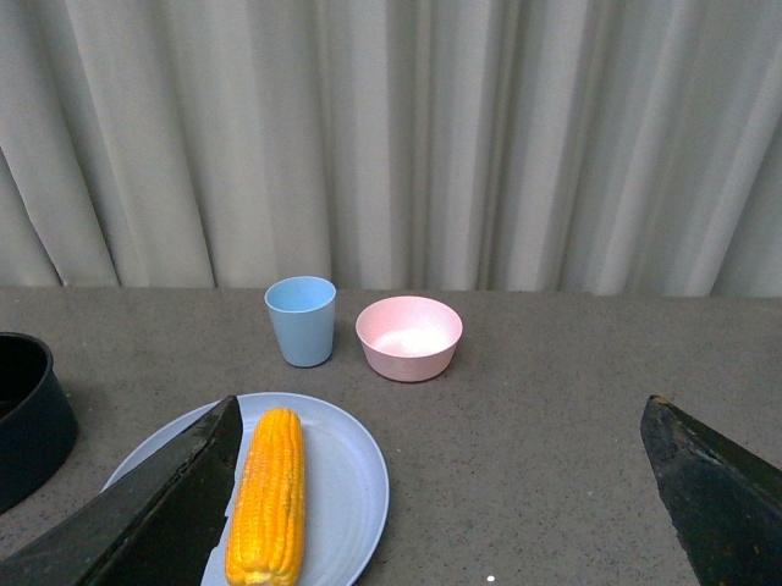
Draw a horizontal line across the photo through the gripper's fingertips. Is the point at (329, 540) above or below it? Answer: Below.
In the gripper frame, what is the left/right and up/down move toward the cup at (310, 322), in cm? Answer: Left 9 centimetres, down 21 centimetres.
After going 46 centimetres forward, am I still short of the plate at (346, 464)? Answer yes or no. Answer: No.
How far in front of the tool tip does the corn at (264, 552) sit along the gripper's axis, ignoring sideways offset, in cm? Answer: 11 centimetres.
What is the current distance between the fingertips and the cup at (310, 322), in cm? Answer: 43 centimetres.
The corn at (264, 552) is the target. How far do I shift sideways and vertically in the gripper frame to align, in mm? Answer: Left 90 millimetres, down 228 millimetres.
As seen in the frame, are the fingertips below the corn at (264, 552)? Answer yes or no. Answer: No.
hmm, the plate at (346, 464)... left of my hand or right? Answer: Left.
